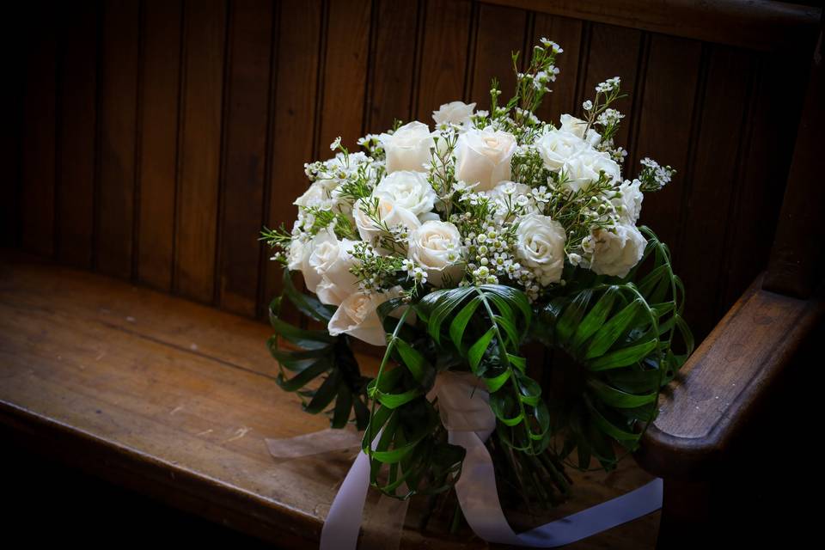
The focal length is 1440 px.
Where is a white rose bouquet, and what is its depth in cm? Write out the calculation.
Position in the image: (483, 290)
Edges: (280, 365), (672, 173)
Apparent size = √((672 - 280)² + (365 - 173)²) = 436 px
Physical size ≈ 37.9 cm
Depth = focal length · physical size / apparent size = 1440 · 37.9 / 436 = 125.2 cm
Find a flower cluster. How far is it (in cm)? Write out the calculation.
Position in the image: (470, 204)
Edges: (274, 255), (666, 166)
Apparent size = √((666 - 274)² + (255 - 166)²) = 402 px
Physical size ≈ 34.7 cm
Depth = focal length · physical size / apparent size = 1440 · 34.7 / 402 = 124.3 cm
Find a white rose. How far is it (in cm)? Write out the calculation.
Position in the image: (363, 316)
Edges: (326, 329), (402, 308)
Apparent size = √((402 - 326)² + (329 - 308)²) = 79 px
Physical size ≈ 6.9 cm
Depth = focal length · physical size / apparent size = 1440 · 6.9 / 79 = 125.8 cm
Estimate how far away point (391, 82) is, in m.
1.587
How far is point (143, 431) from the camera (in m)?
1.489
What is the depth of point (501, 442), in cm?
133.2
